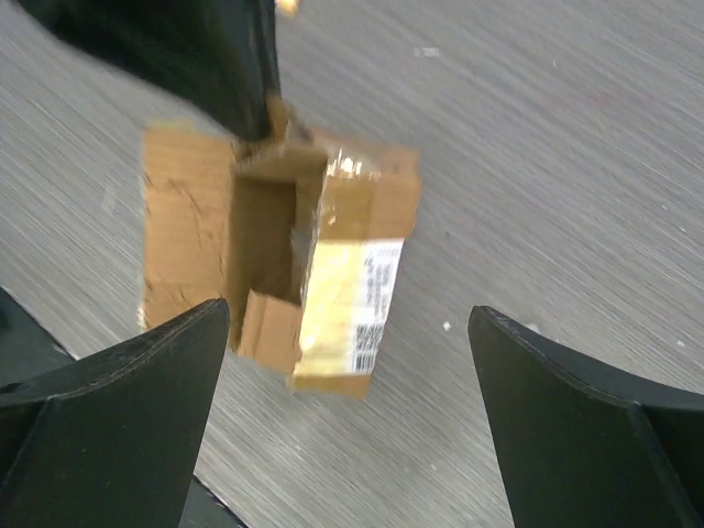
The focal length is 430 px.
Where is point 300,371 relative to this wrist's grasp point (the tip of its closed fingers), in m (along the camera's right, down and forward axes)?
(-0.024, 0.036, 0.066)

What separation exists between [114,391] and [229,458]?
239 mm

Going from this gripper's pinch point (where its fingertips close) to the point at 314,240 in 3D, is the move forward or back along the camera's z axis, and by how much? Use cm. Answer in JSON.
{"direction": "forward", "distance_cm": 4.3}

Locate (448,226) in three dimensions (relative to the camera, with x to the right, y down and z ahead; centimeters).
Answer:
(7.3, -2.9, 33.4)

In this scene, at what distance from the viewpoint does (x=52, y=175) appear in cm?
34.2

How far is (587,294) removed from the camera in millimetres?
321

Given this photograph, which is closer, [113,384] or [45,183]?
[113,384]

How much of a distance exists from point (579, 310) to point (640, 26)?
0.273 metres

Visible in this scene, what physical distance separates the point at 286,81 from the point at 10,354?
0.296 meters

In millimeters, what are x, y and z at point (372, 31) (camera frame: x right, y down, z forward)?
(17, -207, 381)

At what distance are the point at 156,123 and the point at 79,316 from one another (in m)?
0.165

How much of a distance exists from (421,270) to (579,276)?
0.393 feet

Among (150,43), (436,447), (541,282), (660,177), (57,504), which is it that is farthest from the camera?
(660,177)

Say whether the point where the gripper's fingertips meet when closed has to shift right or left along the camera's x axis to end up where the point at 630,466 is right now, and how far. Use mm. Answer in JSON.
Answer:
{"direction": "right", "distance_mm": 44}

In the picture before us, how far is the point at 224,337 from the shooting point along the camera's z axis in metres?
0.148

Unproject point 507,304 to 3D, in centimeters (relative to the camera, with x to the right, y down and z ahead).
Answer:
(11.4, 3.0, 31.9)

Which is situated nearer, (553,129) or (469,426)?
(469,426)

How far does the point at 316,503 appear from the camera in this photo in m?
0.283

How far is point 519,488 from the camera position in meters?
0.105

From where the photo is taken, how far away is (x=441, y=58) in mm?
374

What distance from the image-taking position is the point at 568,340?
1.025 ft

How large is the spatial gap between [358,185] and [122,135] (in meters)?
0.265

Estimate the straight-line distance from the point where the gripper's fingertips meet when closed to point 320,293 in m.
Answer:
0.052

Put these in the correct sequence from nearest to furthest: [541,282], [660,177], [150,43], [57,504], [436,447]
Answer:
[57,504] < [150,43] < [436,447] < [541,282] < [660,177]

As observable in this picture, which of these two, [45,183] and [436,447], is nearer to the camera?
[436,447]

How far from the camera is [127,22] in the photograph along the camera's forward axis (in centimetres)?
12.6

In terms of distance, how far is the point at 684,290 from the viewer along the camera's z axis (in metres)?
0.323
